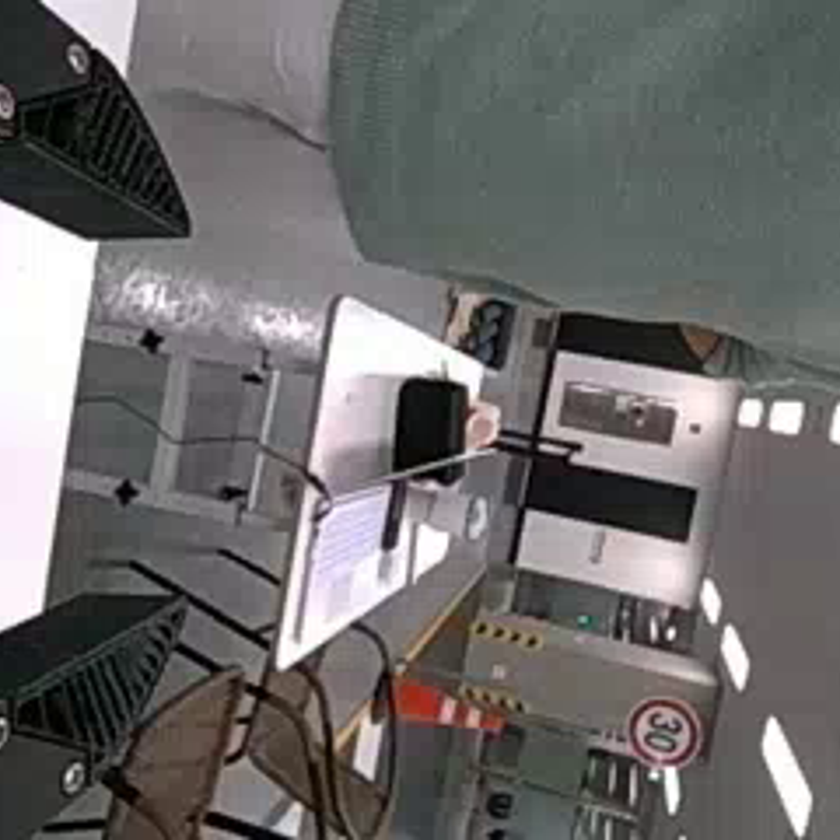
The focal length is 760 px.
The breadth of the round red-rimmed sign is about 45 cm.
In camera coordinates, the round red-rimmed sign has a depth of 464 cm.
